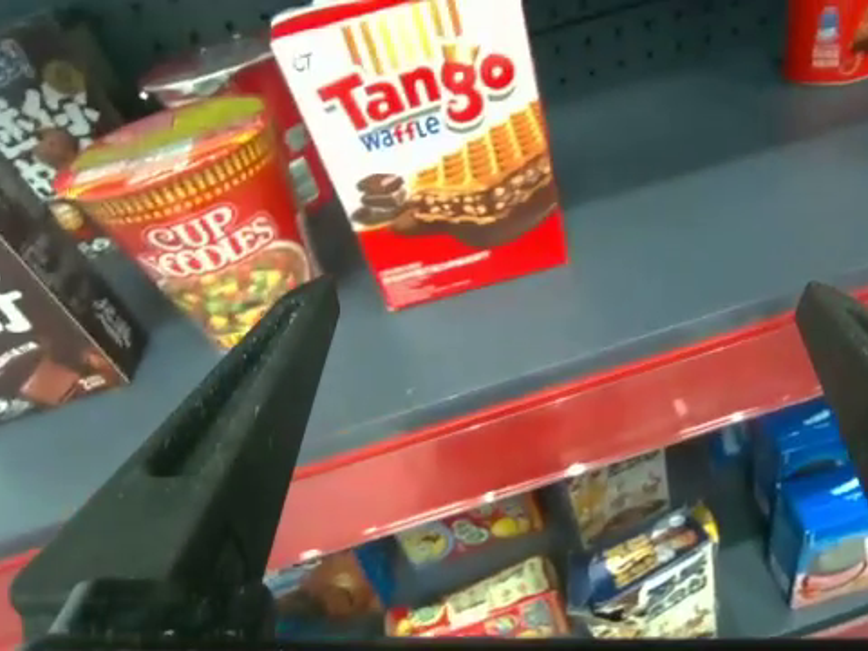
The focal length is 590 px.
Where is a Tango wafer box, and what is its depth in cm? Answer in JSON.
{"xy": [440, 147], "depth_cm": 25.9}
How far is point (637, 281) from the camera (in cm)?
29.2
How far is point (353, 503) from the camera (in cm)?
25.0
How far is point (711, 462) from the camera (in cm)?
67.8
